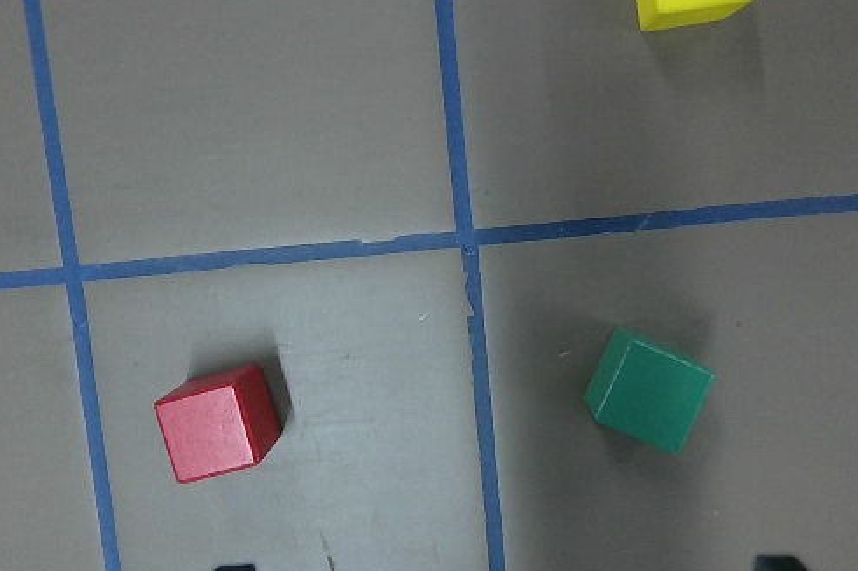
A crop window is centered on the green cube near (647,393). To re-center it on the red block near (219,425), which way should it slide, right or left? Answer: left
Which direction, right or left, is a sideways-moving arm going if it passes over the red block near (219,425) before the green cube near (647,393)? Answer: right
